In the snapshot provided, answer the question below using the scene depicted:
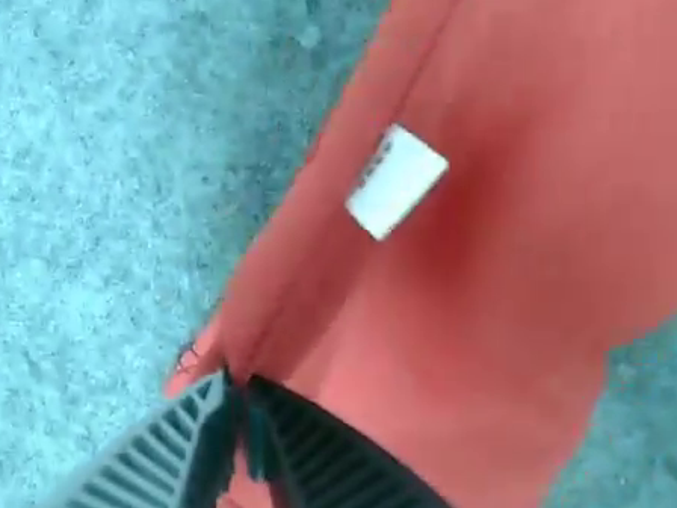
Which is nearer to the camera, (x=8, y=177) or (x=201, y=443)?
(x=201, y=443)

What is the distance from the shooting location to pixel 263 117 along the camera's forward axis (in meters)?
0.19

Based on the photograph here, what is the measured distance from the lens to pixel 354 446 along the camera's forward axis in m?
0.11

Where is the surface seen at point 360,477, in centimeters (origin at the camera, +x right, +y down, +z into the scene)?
(0.3, 3.3, 10.1)

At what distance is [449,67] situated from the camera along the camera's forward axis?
0.536 ft

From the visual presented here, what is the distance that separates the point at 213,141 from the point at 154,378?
0.07 metres

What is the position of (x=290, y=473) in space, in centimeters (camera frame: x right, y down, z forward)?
(-0.7, 3.4, 10.4)

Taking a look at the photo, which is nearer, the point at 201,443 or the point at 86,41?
the point at 201,443

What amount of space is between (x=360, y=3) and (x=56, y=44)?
0.09 m

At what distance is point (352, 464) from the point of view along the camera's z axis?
0.10 m

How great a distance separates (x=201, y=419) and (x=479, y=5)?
0.11 meters

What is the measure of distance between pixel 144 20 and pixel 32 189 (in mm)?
60

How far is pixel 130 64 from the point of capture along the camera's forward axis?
0.627 ft

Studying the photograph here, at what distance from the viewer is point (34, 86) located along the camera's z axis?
0.19 meters

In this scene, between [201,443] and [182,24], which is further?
[182,24]

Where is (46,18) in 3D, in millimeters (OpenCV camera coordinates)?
(-82, -66, 190)

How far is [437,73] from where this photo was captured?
6.45 inches

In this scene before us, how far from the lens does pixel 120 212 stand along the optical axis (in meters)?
0.20

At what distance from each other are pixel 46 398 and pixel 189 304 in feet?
0.19

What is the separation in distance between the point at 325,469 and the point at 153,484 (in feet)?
0.08

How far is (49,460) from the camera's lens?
21.5cm
